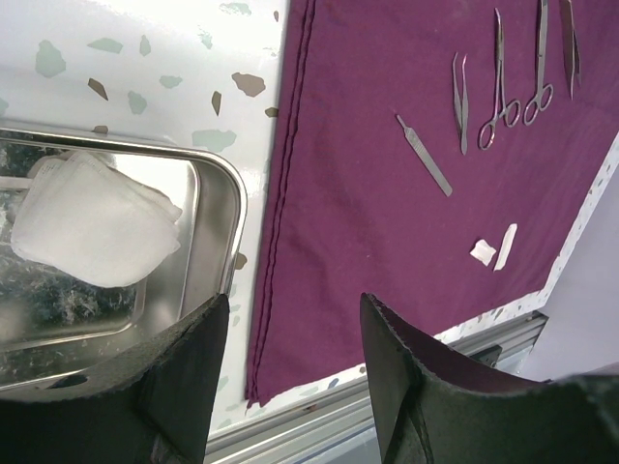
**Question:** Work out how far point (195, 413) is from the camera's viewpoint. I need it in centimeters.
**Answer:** About 10.3 cm.

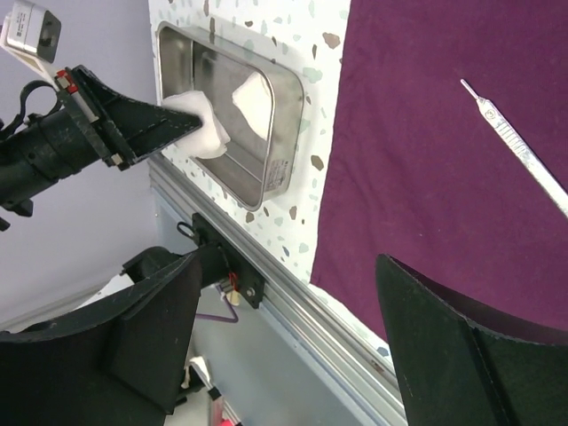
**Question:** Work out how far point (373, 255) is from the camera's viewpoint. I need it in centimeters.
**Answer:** About 33.5 cm.

